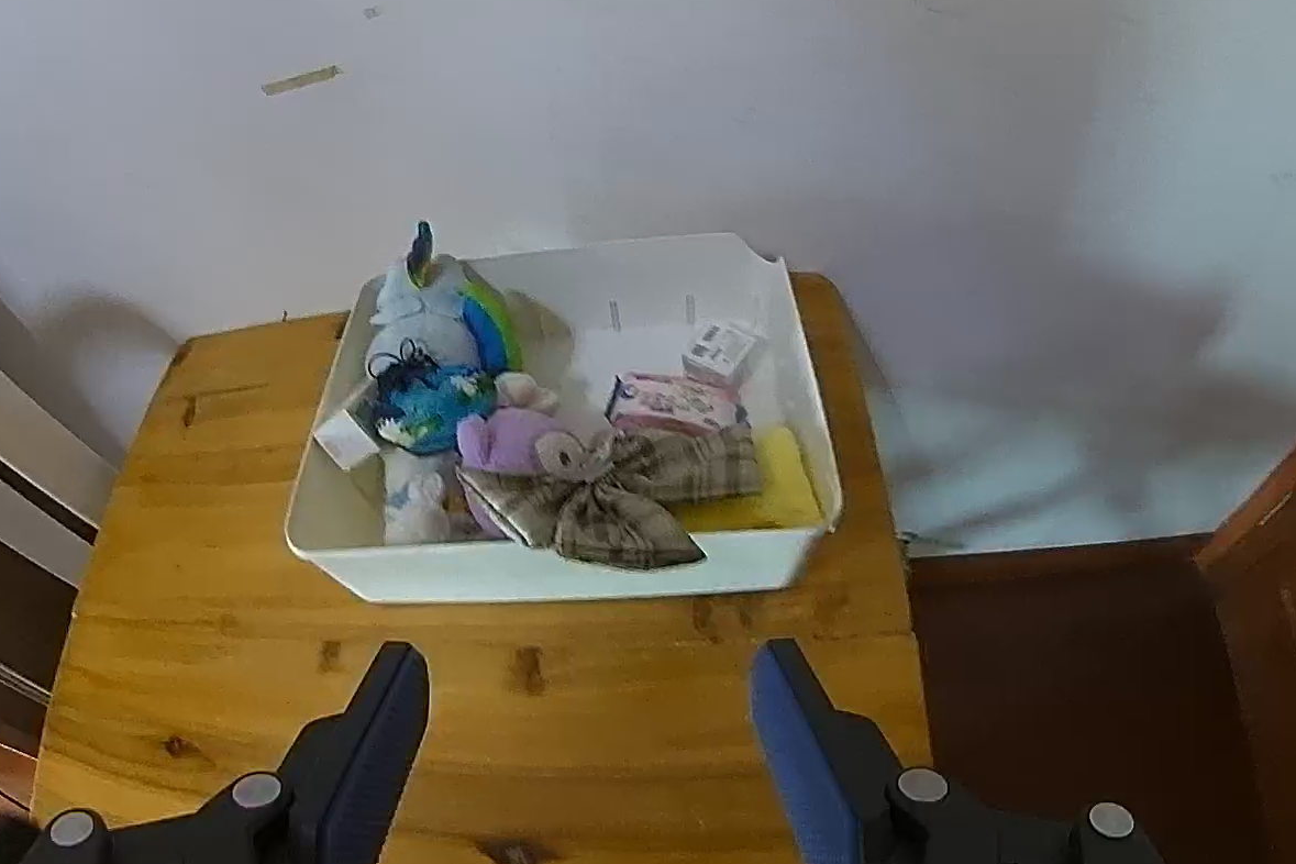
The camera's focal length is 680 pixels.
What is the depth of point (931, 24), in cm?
35.4
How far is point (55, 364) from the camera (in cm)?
66.4
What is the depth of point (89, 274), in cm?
55.8
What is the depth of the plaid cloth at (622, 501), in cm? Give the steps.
Real span: about 13.3 cm
Opposite edges: (489, 509), (747, 494)
Apparent span = sqrt((747 - 489)^2 + (509 - 494)^2) = 258 px
Distance = focal length * real span / apparent span = 680 * 13.3 / 258 = 35.1 cm
